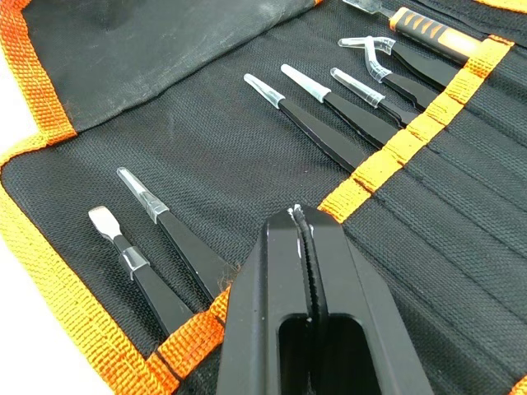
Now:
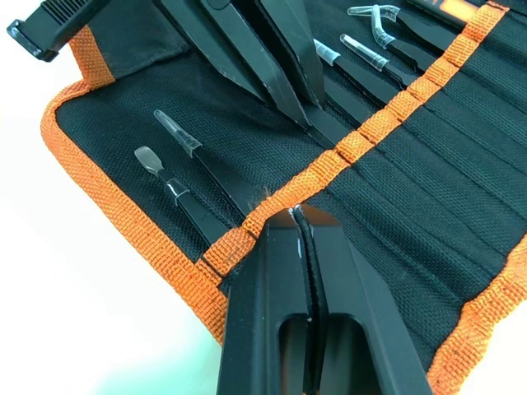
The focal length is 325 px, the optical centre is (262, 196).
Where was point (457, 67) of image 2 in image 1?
[461, 104]
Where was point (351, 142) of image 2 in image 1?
[343, 191]
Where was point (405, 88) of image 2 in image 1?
[405, 127]
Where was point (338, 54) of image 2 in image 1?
[329, 90]
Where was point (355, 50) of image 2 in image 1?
[347, 85]
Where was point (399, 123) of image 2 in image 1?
[400, 166]
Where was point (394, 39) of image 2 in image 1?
[390, 72]
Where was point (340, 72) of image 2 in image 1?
[331, 109]
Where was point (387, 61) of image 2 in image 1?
[383, 97]
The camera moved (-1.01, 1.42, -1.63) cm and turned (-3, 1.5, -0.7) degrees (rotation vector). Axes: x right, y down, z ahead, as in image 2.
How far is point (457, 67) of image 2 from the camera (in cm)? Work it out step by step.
Match in image 1: (461, 104)
Lens distortion: small
With the camera's turn undone = (461, 104) rotated by (3, -1.5, 0.7) degrees = (454, 89)
Disparity in y = 89 - 67 = 22 px
Pixels from centre = 89 - 196 = -107 px
Depth = (focal length * move down - pixels from centre * move ahead) / disparity = (325 * 1.42 - (-107) * (-1.63)) / 22 = (461.5 - 174.41) / 22 = 287.09 / 22 = 13.0 cm
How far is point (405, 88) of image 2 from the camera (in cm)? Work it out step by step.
Match in image 1: (405, 127)
Lens distortion: small
With the camera's turn undone = (405, 127) rotated by (3, -1.5, 0.7) degrees = (398, 112)
Disparity in y = 112 - 88 = 24 px
Pixels from centre = 112 - 196 = -84 px
Depth = (focal length * move down - pixels from centre * move ahead) / disparity = (325 * 1.42 - (-84) * (-1.63)) / 24 = (461.5 - 136.92) / 24 = 324.58 / 24 = 13.5 cm
